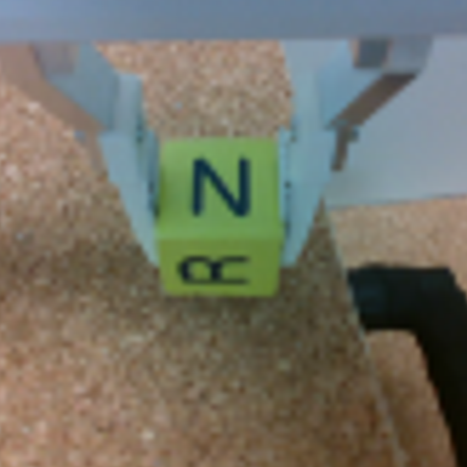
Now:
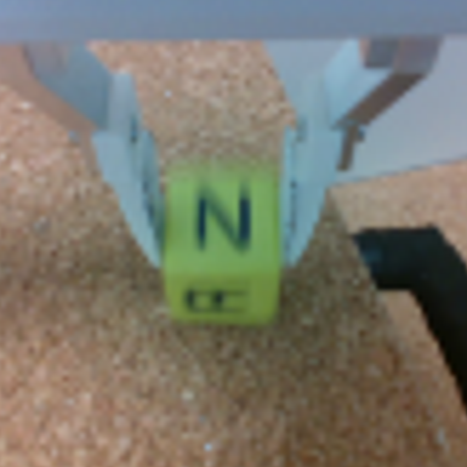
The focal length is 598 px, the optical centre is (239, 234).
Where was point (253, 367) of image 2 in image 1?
[220, 410]
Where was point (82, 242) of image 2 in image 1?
[65, 256]
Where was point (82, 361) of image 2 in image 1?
[44, 384]
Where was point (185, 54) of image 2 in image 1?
[200, 67]
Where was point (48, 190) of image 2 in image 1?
[39, 198]
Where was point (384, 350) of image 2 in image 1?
[363, 407]
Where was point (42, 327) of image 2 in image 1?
[10, 343]
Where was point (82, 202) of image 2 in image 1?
[71, 214]
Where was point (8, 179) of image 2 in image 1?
[2, 183]
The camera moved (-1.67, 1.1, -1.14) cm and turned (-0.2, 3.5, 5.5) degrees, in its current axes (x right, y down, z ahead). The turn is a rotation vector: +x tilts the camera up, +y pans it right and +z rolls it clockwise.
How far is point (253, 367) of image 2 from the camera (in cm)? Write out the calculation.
In image 1: (220, 410)
Lens distortion: small
With the camera's turn undone = (220, 410) rotated by (0.2, -3.5, -5.5) degrees = (200, 411)
Parallax in x = 200 − 253 = -53 px
Pixels from centre = 200 − 239 = -39 px
Depth = (focal length × move right − pixels from centre × move ahead) / parallax = (598 × (-1.67) − (-39) × (-1.14)) / (-53) = (-998.66 − 44.46) / (-53) = -1043.12 / (-53) = 19.7 cm
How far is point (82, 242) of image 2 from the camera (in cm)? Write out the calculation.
In image 1: (65, 256)
Lens distortion: small
With the camera's turn undone = (65, 256) rotated by (0.2, -3.5, -5.5) degrees = (28, 273)
Parallax in x = 28 − 82 = -54 px
Pixels from centre = 28 − 239 = -211 px
Depth = (focal length × move right − pixels from centre × move ahead) / parallax = (598 × (-1.67) − (-211) × (-1.14)) / (-54) = (-998.66 − 240.54) / (-54) = -1239.2 / (-54) = 22.9 cm
